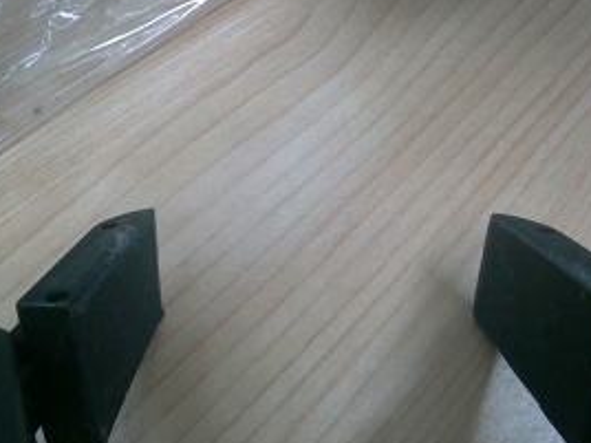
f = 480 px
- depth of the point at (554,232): 79 mm
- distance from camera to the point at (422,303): 108 mm
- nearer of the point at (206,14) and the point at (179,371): the point at (179,371)
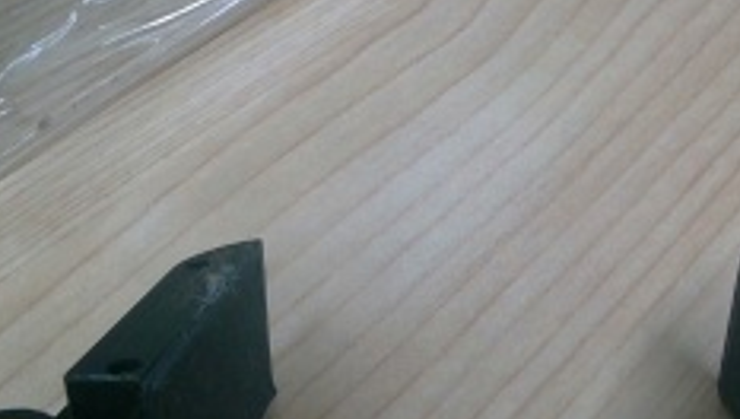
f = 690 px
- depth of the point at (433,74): 136 mm
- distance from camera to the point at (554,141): 126 mm
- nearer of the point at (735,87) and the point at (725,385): the point at (725,385)
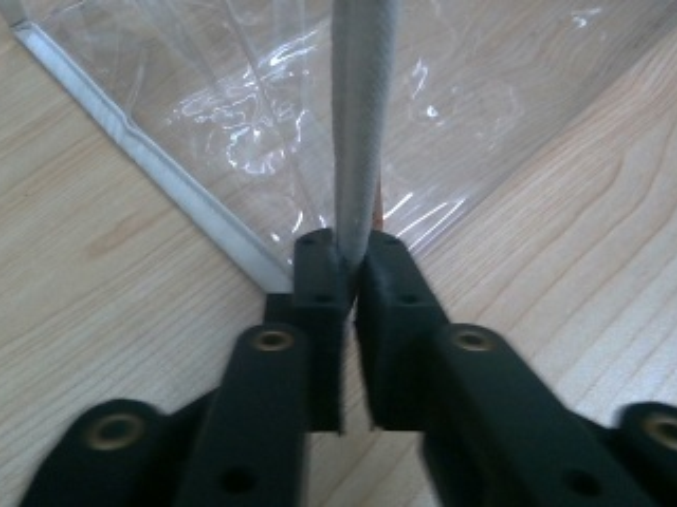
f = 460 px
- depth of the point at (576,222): 148 mm
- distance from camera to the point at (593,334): 132 mm
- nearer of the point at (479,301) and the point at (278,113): the point at (479,301)
